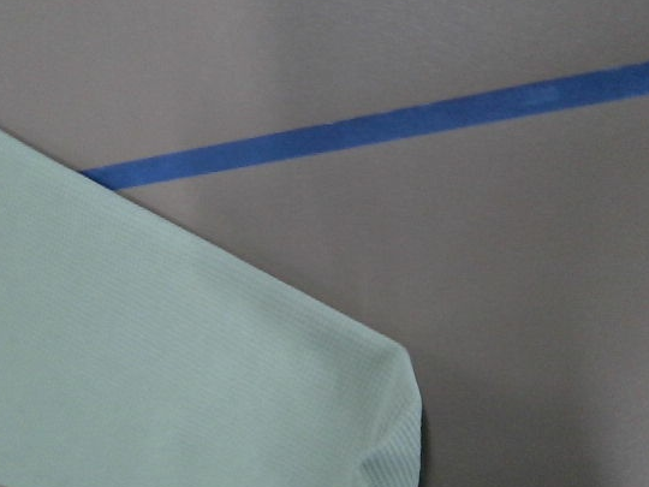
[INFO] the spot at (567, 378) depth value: 0.19 m
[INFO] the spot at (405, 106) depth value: 0.19 m
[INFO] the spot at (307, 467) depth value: 0.21 m
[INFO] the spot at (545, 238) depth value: 0.19 m
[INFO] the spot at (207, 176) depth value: 0.21 m
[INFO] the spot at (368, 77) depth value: 0.19 m
